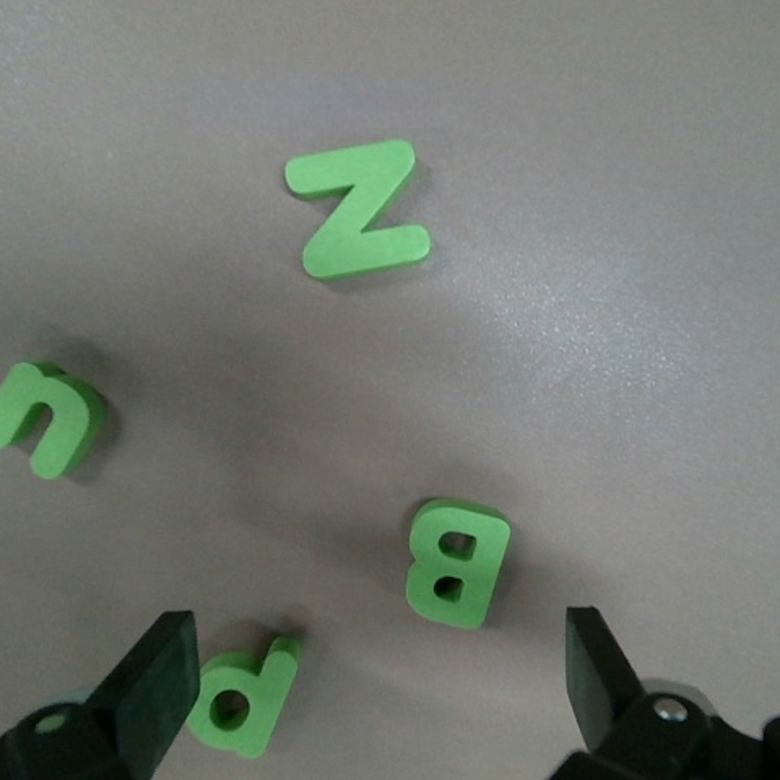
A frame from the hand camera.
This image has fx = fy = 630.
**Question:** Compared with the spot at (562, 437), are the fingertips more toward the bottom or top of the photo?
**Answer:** bottom

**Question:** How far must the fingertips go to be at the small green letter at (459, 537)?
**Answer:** 1.2 inches

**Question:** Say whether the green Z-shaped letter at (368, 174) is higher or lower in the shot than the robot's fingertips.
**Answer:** higher

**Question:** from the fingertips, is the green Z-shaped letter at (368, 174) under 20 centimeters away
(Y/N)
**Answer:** Y

